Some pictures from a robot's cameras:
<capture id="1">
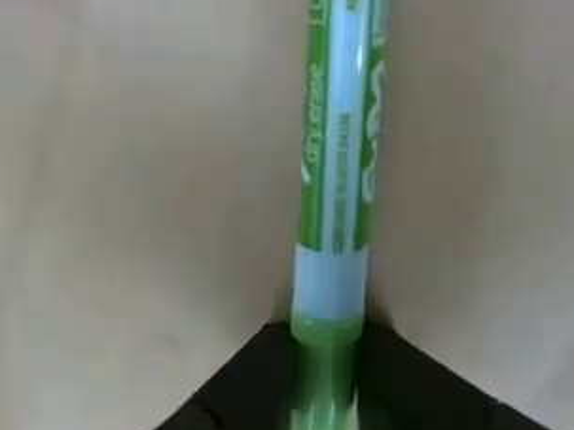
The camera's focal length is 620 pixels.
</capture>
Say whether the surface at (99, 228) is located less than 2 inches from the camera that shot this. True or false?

false

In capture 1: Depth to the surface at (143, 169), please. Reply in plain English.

By my estimate, the surface at (143, 169) is 3.6 inches from the camera.

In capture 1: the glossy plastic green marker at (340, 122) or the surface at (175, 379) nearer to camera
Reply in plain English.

Comparing how far the glossy plastic green marker at (340, 122) and the surface at (175, 379) are from the camera, the nearer is the glossy plastic green marker at (340, 122).

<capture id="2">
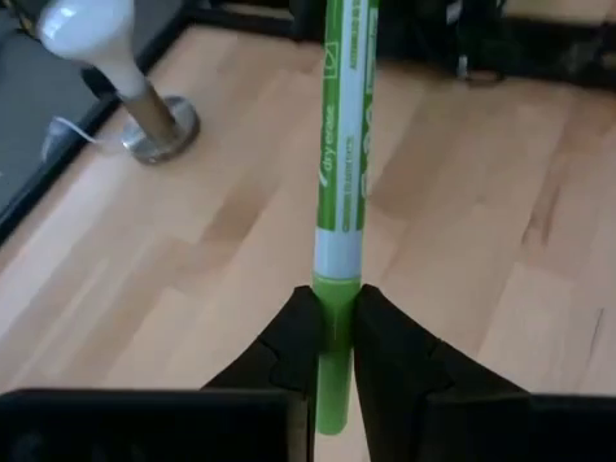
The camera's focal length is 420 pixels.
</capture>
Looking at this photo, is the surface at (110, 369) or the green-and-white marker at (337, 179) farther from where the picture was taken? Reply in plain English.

Given the surface at (110, 369) and the green-and-white marker at (337, 179), the farther one from the lens is the surface at (110, 369).

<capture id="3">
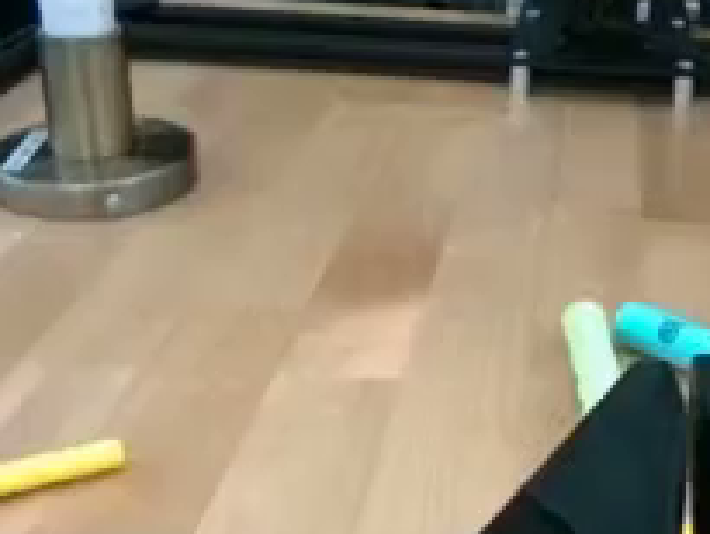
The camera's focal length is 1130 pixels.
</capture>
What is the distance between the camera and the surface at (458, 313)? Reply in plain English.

The estimated depth of the surface at (458, 313) from the camera is 18.7 inches.

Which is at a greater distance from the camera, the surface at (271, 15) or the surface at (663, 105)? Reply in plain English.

Between the surface at (271, 15) and the surface at (663, 105), the more distant from the lens is the surface at (271, 15).

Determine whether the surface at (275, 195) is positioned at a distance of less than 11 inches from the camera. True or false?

false

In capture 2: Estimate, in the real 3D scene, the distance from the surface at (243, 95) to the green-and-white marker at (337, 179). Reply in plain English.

Going straight from the surface at (243, 95) to the green-and-white marker at (337, 179) covers 19.6 inches.

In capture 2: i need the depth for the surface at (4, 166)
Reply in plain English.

The surface at (4, 166) appears at a camera distance of 81.5 inches.

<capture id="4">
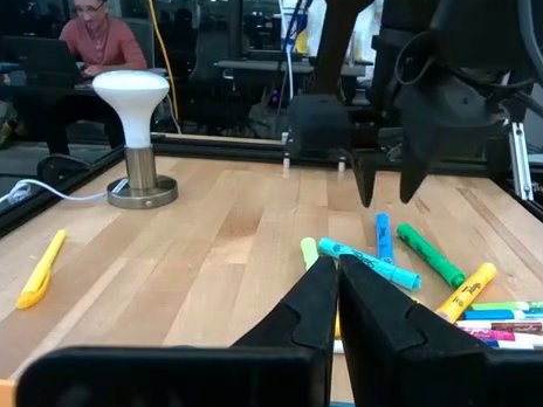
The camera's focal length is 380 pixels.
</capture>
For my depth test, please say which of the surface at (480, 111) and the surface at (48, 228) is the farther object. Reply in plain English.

Depth comparison of the surface at (480, 111) and the surface at (48, 228): the farther is the surface at (48, 228).

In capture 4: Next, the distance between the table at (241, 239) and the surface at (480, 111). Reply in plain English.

Between the table at (241, 239) and the surface at (480, 111), the distance is 12.3 inches.

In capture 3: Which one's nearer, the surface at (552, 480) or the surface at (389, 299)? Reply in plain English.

Between the surface at (552, 480) and the surface at (389, 299), the lens is nearest to the surface at (552, 480).

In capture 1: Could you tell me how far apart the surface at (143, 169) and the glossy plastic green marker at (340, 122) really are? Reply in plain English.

Between the surface at (143, 169) and the glossy plastic green marker at (340, 122), the distance is 1.2 inches.

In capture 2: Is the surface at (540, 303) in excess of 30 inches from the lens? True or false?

false

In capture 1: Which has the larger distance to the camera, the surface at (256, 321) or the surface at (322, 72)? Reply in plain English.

Of the surface at (256, 321) and the surface at (322, 72), the camera is farther from the surface at (256, 321).

